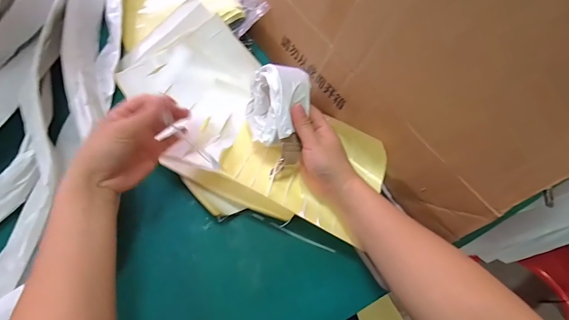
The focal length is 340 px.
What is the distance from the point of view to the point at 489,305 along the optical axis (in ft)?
1.013

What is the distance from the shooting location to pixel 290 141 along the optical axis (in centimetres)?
42.3

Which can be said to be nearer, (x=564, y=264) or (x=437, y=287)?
(x=437, y=287)

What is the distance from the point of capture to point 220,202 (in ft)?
1.354

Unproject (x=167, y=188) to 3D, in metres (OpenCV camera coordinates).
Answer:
(-0.151, 0.036, 0.428)

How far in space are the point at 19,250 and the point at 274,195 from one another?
293mm

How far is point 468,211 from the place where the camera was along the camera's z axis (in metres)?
0.390

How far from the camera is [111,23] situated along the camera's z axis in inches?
20.32

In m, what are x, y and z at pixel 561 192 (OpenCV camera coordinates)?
(0.523, 0.061, 0.682)

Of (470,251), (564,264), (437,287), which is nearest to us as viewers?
(437,287)

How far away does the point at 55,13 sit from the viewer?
0.462 meters

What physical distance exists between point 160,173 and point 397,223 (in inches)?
11.51

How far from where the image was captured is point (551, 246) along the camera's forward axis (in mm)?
754

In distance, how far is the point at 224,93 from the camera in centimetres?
50.2

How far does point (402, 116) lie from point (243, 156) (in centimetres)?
20.6

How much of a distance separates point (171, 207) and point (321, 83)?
26.8 cm

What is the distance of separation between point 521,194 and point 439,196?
8.3cm

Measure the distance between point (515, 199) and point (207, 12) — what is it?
467mm

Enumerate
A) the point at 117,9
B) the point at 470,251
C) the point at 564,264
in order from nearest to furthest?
1. the point at 117,9
2. the point at 564,264
3. the point at 470,251

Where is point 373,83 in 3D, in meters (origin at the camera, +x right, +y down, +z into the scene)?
(0.107, -0.094, 0.422)

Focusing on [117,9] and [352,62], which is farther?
[117,9]

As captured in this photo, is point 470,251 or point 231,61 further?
point 470,251

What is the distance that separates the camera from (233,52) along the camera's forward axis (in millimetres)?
522
